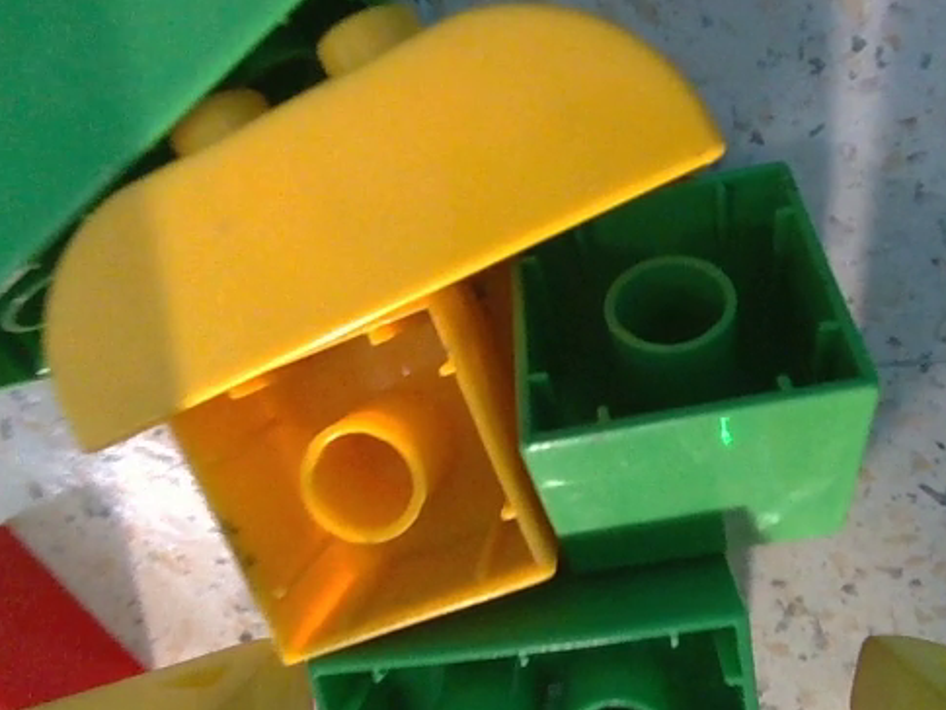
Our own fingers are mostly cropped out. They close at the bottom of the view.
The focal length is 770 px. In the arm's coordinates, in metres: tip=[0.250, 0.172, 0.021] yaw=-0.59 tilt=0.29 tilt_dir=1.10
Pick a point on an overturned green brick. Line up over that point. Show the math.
Overturned green brick: pixel (693, 377)
Where the gripper would land: (579, 677)
Gap right in the image ≈ 0.013 m
Gap up in the image ≈ 0.039 m
Image right, in the arm's axes = (cos(yaw), sin(yaw)) = (cos(-0.59), sin(-0.59)) = (0.831, -0.556)
Image up, in the arm's axes = (-sin(yaw), cos(yaw)) = (0.556, 0.831)
Move = gap right · image right + gap up · image up = 0.013 · (0.831, -0.556) + 0.039 · (0.556, 0.831) = (0.032, 0.025) m
New position = tip + move = (0.250, 0.172) + (0.032, 0.025) = (0.282, 0.197) m
Length of the move = √(0.032² + 0.025²) = 0.041 m
Lined up before moving (within 0.02 m)? 0.041 ≥ 0.02, so no
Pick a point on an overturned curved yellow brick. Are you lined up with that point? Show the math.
Overturned curved yellow brick: pixel (381, 211)
Where the gripper would land: (579, 677)
Gap right in the image ≈ -0.015 m
Gap up in the image ≈ 0.054 m
Image right, in the arm's axes = (cos(yaw), sin(yaw)) = (cos(-0.59), sin(-0.59)) = (0.831, -0.556)
Image up, in the arm's axes = (-sin(yaw), cos(yaw)) = (0.556, 0.831)
Move = gap right · image right + gap up · image up = -0.015 · (0.831, -0.556) + 0.054 · (0.556, 0.831) = (0.018, 0.053) m
New position = tip + move = (0.250, 0.172) + (0.018, 0.053) = (0.268, 0.225) m
Length of the move = √(0.018² + 0.053²) = 0.056 m
Lined up (within 0.02 m)? 0.056 ≥ 0.02, so no
